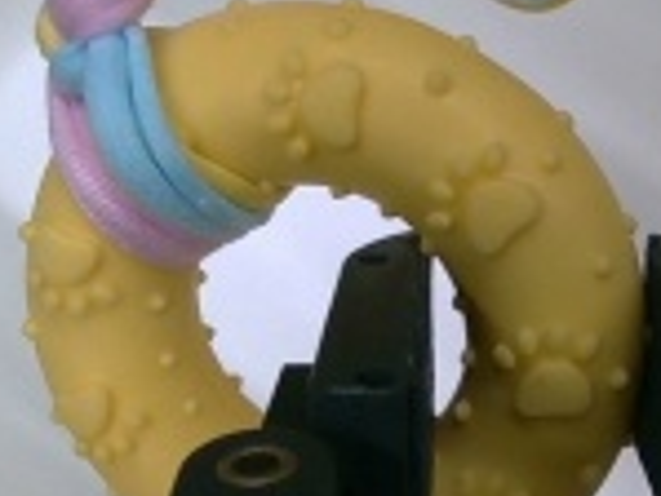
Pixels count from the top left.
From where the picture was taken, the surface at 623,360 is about four inches away.
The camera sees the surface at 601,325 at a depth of four inches.
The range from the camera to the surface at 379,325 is three inches.
